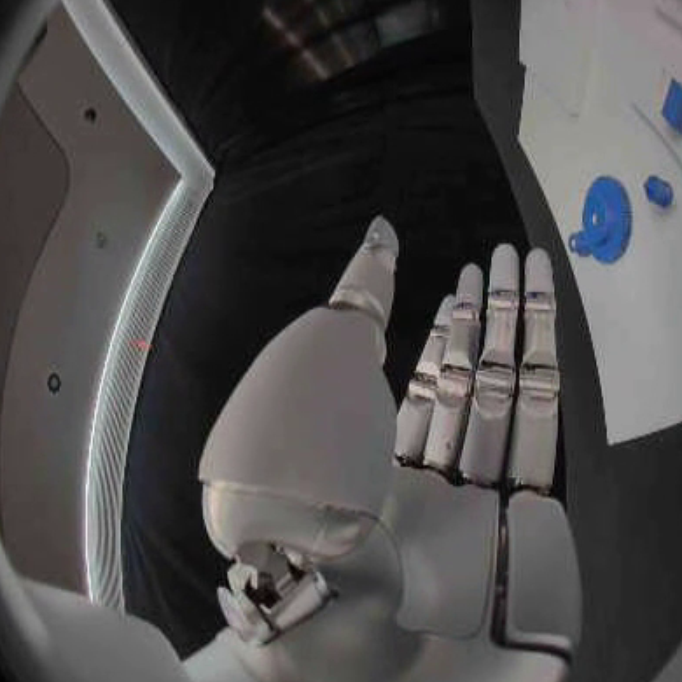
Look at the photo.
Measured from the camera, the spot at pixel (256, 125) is 1.253 m away.
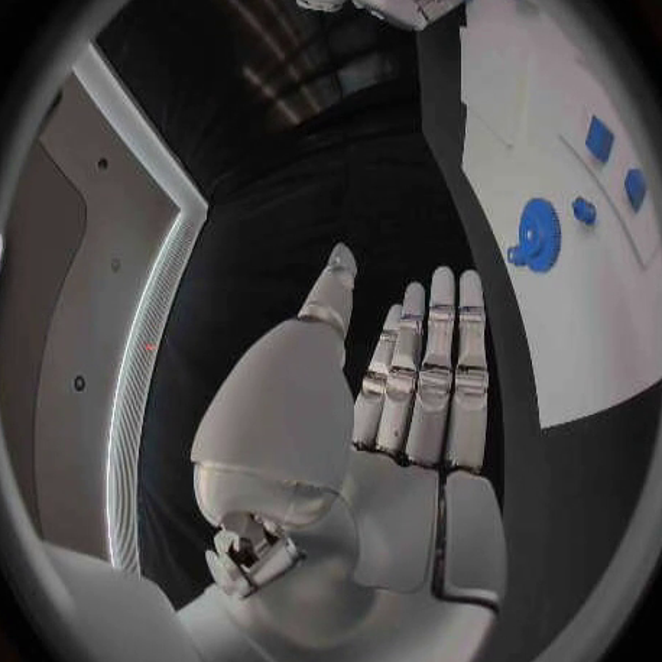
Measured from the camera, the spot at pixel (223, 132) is 1.045 m away.
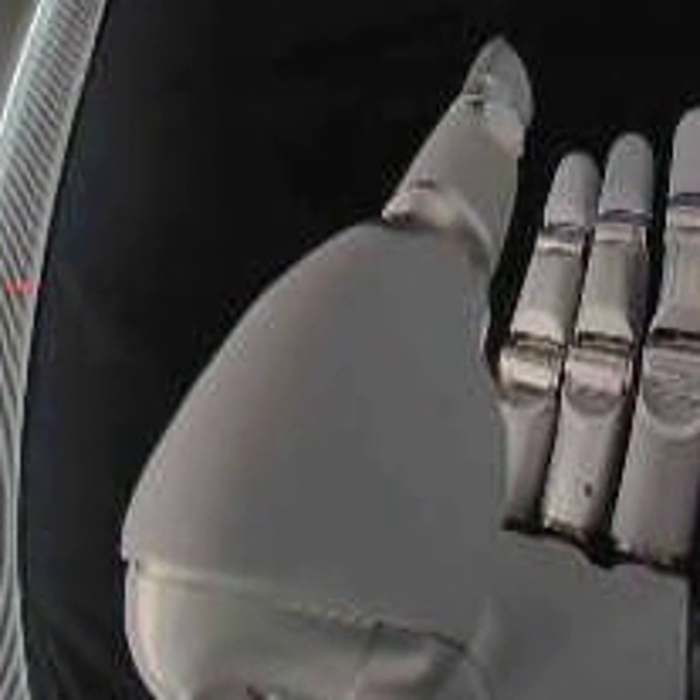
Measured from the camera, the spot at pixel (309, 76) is 0.780 m away.
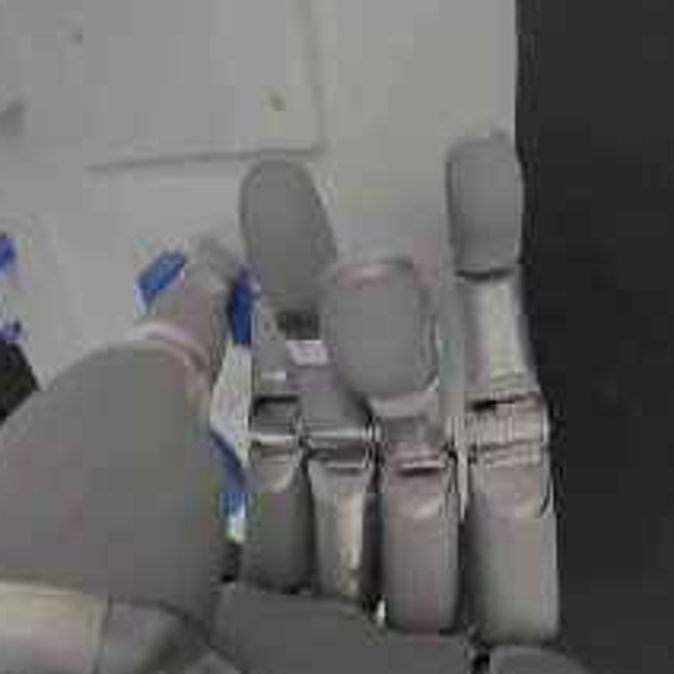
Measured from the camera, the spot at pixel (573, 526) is 0.150 m away.
